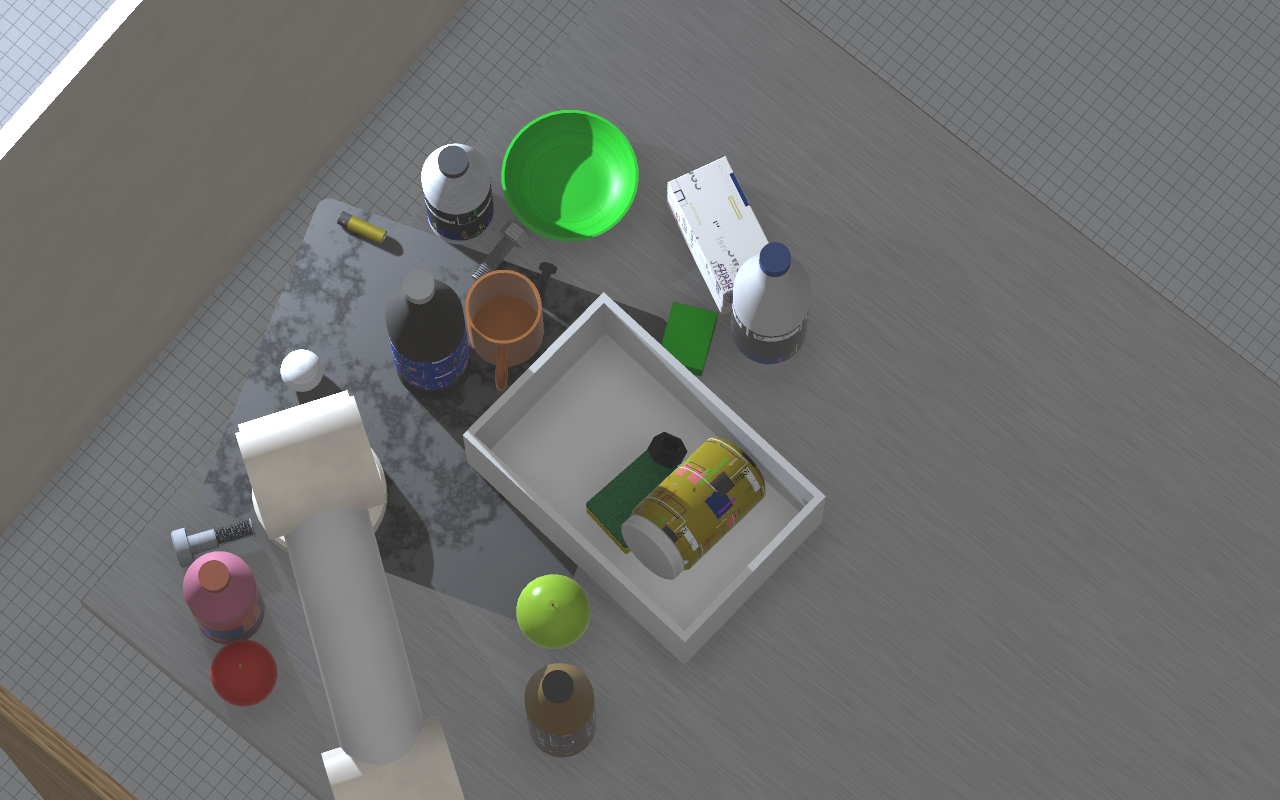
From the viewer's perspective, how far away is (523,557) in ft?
15.183

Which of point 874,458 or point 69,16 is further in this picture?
point 69,16

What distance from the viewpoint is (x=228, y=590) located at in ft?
14.662

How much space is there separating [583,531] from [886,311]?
15.04 inches

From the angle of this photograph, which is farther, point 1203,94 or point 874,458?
point 1203,94

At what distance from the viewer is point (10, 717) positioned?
4.220 meters

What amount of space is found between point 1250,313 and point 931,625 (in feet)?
3.648

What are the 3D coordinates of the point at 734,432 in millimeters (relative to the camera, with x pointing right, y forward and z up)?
(93, 4573, -32)

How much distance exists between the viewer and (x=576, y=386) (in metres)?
4.667

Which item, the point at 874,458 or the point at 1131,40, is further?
the point at 1131,40

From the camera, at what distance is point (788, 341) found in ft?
14.969

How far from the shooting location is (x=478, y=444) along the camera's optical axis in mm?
4533

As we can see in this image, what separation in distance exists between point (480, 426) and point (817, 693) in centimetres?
42.9

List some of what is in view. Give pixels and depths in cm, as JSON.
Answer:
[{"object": "battery", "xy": [362, 227], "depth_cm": 469.6}, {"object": "mug", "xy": [504, 320], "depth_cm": 468.3}]

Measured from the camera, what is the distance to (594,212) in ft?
15.450

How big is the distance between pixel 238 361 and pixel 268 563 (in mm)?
967

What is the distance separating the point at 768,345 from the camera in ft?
14.964

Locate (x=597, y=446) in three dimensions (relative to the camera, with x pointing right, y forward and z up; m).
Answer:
(-0.043, 4.652, -0.047)
